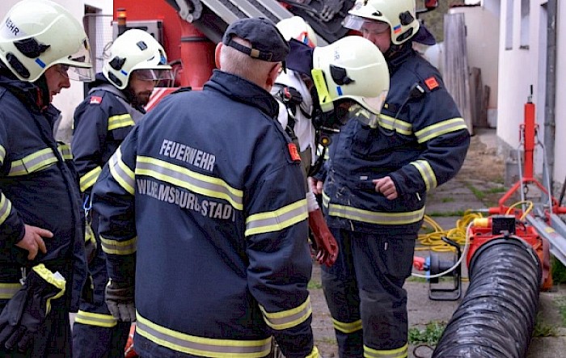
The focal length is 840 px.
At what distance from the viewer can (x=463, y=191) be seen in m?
11.7

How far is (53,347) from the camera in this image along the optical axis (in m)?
3.74

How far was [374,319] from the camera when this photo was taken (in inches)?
174

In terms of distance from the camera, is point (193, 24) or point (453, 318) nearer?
point (453, 318)

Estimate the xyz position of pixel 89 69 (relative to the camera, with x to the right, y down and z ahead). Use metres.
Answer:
(-0.89, -0.50, 3.85)

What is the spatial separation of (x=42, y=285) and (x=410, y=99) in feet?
6.77

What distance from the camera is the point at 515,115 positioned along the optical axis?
41.7 ft

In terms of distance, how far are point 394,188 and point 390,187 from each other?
21 mm

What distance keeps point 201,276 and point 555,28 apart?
7186 mm

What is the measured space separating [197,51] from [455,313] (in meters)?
3.75

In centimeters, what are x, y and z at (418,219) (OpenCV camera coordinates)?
(73, 22, 453)

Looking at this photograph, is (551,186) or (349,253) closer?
(349,253)

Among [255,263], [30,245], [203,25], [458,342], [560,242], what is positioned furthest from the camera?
[203,25]

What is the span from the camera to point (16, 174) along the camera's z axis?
3.48 m

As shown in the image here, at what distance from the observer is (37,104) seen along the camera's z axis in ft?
11.8

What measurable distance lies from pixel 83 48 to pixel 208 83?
3.79ft

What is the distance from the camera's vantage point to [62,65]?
3.71 m

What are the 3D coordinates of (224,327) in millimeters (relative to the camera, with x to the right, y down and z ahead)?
(-196, 498, 2814)

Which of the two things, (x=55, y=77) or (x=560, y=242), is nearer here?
(x=55, y=77)

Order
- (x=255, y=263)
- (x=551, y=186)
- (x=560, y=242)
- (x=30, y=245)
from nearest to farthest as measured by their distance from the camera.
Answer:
(x=255, y=263) < (x=30, y=245) < (x=560, y=242) < (x=551, y=186)

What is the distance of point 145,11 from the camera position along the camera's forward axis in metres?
7.87

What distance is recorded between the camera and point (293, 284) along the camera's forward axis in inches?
107

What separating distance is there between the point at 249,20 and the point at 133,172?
0.67 metres
